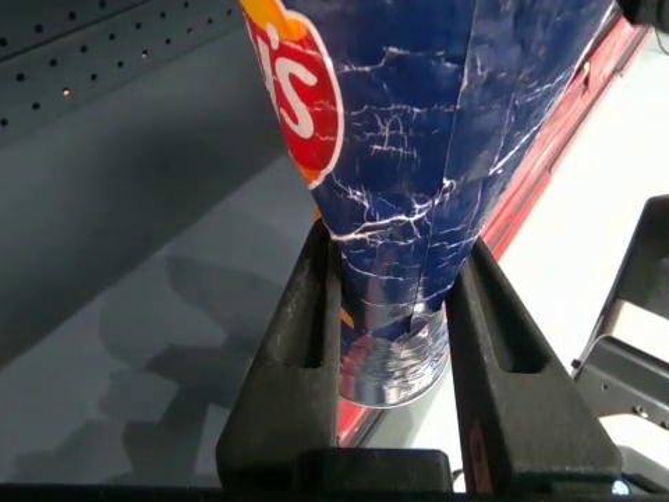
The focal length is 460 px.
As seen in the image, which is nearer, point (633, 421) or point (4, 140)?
point (4, 140)

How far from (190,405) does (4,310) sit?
12.1 cm

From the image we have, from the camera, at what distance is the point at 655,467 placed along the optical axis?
0.39 m

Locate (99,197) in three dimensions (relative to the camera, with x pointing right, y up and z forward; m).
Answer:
(-0.160, 0.037, 0.318)

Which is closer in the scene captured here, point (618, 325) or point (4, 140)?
point (4, 140)

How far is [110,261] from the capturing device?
291 mm

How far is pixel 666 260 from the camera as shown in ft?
1.66

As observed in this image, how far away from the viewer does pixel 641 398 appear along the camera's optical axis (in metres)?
0.43

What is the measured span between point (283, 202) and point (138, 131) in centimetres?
13.0

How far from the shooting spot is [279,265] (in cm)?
30.6

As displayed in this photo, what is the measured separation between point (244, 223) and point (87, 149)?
0.439 ft

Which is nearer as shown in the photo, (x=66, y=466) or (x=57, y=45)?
(x=66, y=466)

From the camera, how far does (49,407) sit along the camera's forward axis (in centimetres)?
23.9

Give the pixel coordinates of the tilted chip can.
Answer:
(411,166)

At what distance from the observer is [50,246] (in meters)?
0.29

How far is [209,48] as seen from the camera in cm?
43.5

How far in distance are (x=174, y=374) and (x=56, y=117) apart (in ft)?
0.76

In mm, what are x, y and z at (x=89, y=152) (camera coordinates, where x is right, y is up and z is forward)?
(-179, 72, 342)
